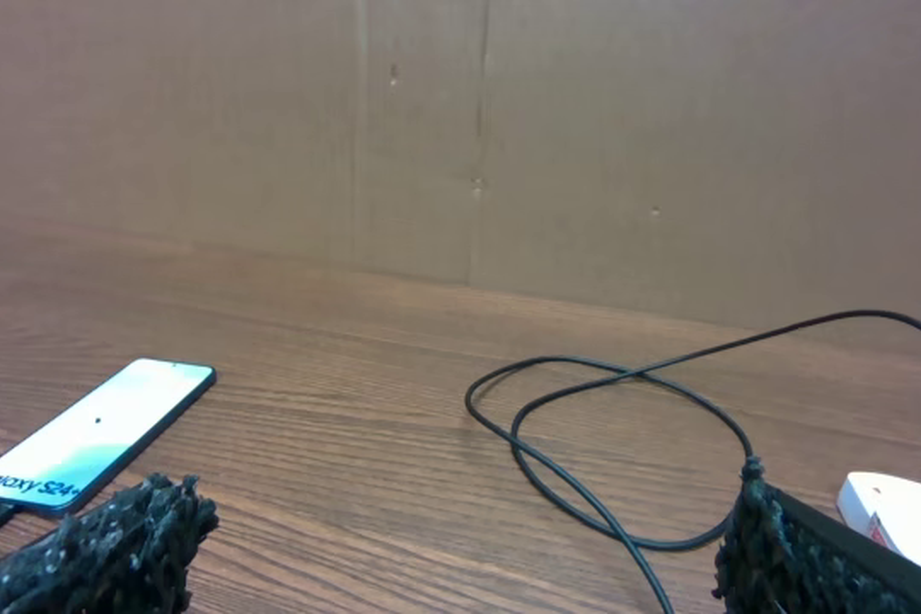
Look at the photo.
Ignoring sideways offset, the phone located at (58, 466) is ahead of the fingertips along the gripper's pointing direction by 7.8 in.
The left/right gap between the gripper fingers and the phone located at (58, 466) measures 10.1 in to the left.
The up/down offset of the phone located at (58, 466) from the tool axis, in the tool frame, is 6.5 in down.
